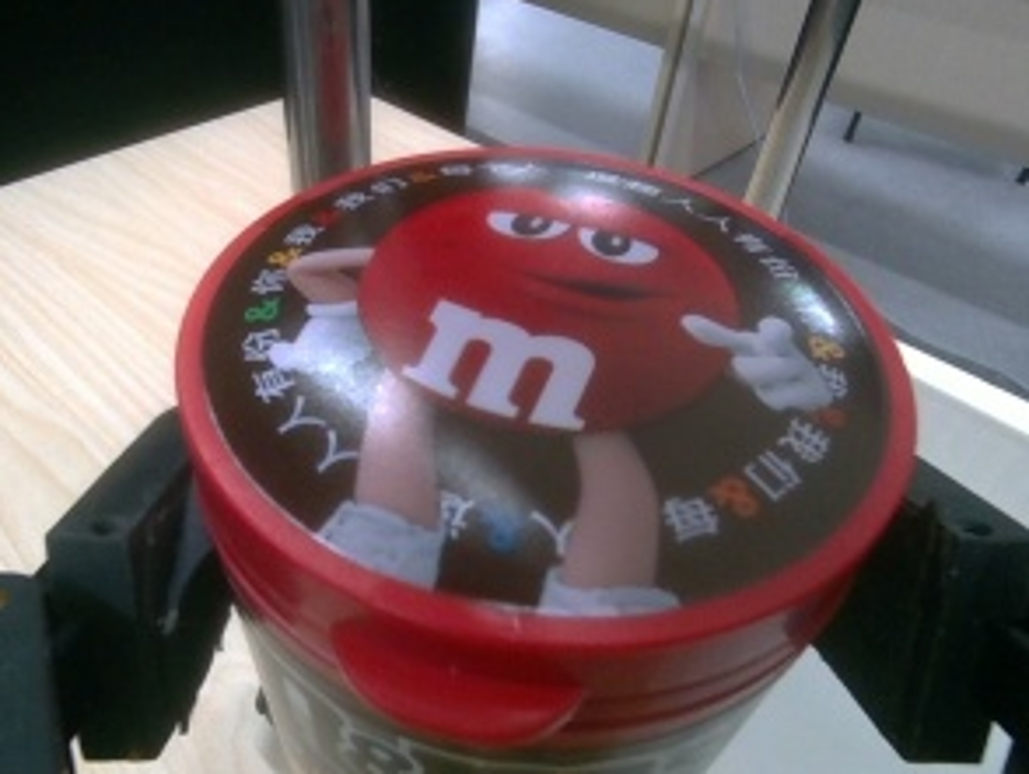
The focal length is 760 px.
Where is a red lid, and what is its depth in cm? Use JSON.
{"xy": [547, 411], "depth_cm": 6.4}
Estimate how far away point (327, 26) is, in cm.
10.1
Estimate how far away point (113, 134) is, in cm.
63.7
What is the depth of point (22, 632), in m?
0.061
